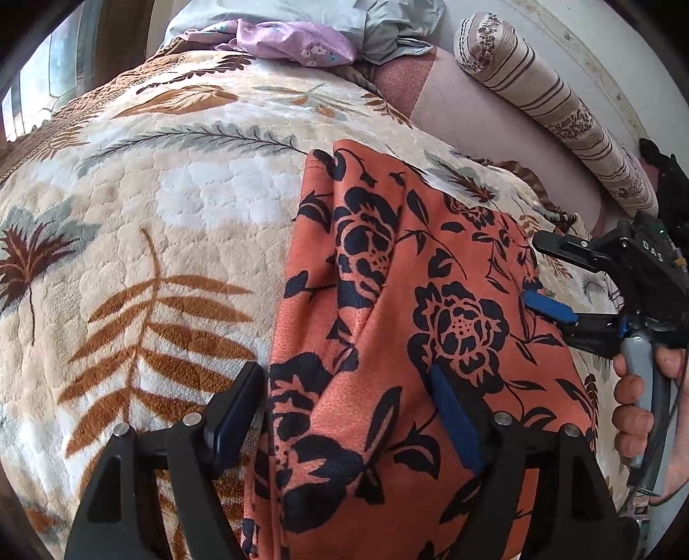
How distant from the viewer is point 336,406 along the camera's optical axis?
8.0 cm

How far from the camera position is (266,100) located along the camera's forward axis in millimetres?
272

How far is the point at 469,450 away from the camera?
66 mm

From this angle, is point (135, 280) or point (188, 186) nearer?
point (135, 280)

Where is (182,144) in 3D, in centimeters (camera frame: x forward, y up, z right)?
(17.8, 13.7, -14.6)

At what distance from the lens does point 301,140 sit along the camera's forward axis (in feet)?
0.772

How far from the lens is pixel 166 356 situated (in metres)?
0.098

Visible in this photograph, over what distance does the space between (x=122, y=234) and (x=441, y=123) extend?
55.2cm

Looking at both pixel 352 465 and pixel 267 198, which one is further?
pixel 267 198

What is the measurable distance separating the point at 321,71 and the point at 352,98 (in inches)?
3.40

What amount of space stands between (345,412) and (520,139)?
0.633 meters

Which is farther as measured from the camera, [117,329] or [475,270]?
[475,270]

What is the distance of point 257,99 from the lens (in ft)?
0.867

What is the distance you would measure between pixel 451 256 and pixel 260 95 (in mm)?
340

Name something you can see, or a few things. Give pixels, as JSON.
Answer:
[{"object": "striped bolster", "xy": [555, 107]}, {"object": "lilac garment", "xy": [283, 41]}]

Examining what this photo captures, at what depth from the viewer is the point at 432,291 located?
0.125m

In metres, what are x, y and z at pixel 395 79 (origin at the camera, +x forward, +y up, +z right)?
(0.387, 0.430, 0.102)

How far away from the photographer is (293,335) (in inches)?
3.85
